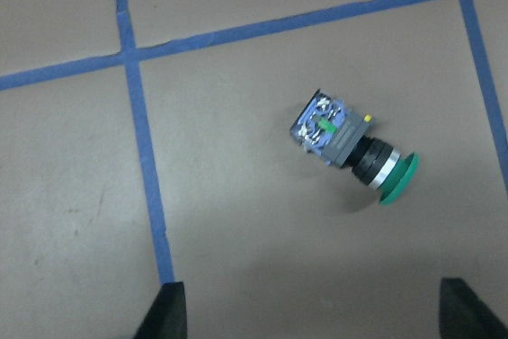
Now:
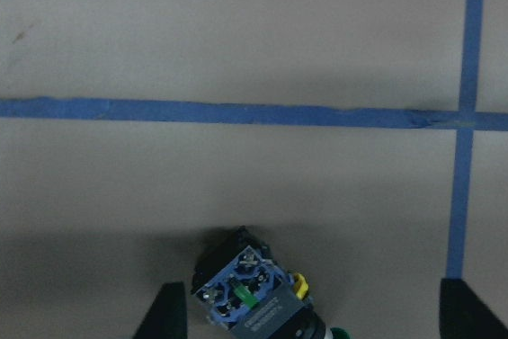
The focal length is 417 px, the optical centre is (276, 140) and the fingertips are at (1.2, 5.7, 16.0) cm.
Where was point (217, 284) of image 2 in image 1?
[305, 121]
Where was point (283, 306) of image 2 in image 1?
[355, 126]
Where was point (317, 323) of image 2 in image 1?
[384, 145]
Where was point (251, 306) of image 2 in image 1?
[332, 131]
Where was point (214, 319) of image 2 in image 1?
[309, 148]
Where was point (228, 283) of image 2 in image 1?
[313, 119]
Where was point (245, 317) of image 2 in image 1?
[330, 140]
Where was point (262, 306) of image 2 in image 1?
[340, 129]
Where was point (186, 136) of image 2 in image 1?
[265, 44]
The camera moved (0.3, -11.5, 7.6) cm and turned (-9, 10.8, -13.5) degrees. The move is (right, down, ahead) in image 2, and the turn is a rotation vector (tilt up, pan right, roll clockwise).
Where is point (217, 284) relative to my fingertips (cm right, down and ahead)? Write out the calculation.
Same point in image 1: (305, 121)
Lens distortion: small
With the camera's turn undone = (305, 121) rotated by (9, -10.8, 13.5) degrees = (238, 53)
Disparity in y = 53 − 284 = -231 px
Pixels from centre = 53 − 140 = -87 px
Depth = (focal length × move down − pixels from centre × move ahead) / disparity = (417 × (-11.5) − (-87) × 7.6) / (-231) = (-4795.5 − (-661.2)) / (-231) = -4134.3 / (-231) = 17.9 cm
Right of the camera = (x − centre x) × depth / focal length = (217 − 276) × 17.9 / 417 = -2.5 cm
Down from the camera = (y − centre y) × depth / focal length = (284 − 140) × 17.9 / 417 = 6.2 cm
Offset = (right, down, depth) − fingertips = (-2.5, 6.2, 17.9) − (1.2, 5.7, 16.0) = (-3.7, 0.5, 1.9) cm
Between the fingers? no
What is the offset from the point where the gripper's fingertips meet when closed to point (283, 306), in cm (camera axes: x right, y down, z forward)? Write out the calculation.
Same point in image 1: (355, 126)
Lens distortion: small
With the camera's turn undone = (355, 126) rotated by (9, -10.8, 13.5) degrees = (285, 71)
Disparity in y = 71 − 306 = -235 px
Pixels from centre = 71 − 140 = -69 px
Depth = (focal length × move down − pixels from centre × move ahead) / disparity = (417 × (-11.5) − (-69) × 7.6) / (-235) = (-4795.5 − (-524.4)) / (-235) = -4271.1 / (-235) = 18.2 cm
Right of the camera = (x − centre x) × depth / focal length = (283 − 276) × 18.2 / 417 = 0.3 cm
Down from the camera = (y − centre y) × depth / focal length = (306 − 140) × 18.2 / 417 = 7.2 cm
Offset = (right, down, depth) − fingertips = (0.3, 7.2, 18.2) − (1.2, 5.7, 16.0) = (-0.9, 1.5, 2.2) cm
Between the fingers? no
